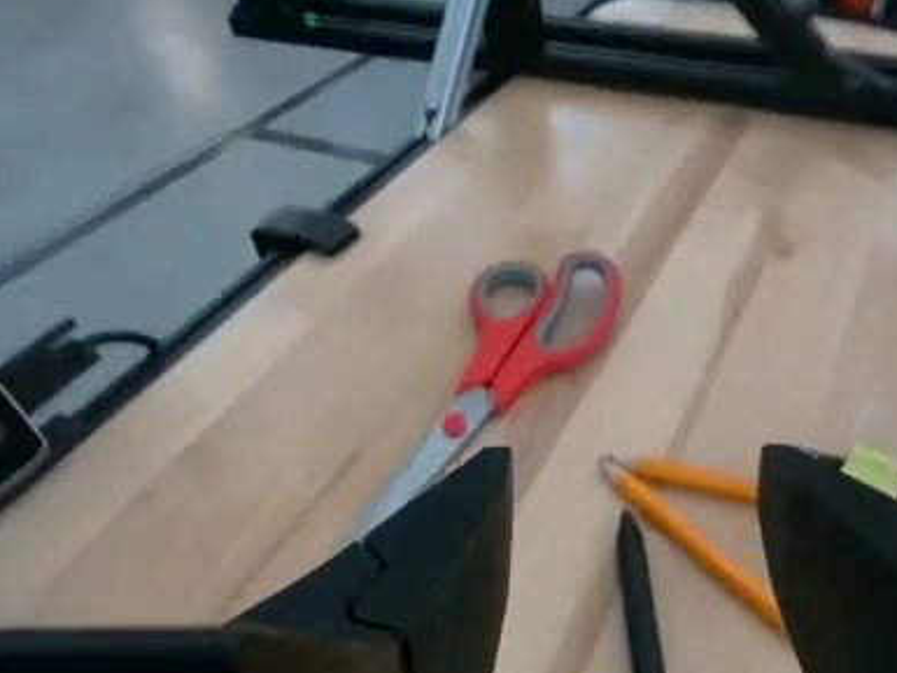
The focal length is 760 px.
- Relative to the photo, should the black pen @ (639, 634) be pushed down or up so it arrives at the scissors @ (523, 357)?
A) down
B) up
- B
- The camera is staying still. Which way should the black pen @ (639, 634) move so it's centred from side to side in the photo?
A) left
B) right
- A
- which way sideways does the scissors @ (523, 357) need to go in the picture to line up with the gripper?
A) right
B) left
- A
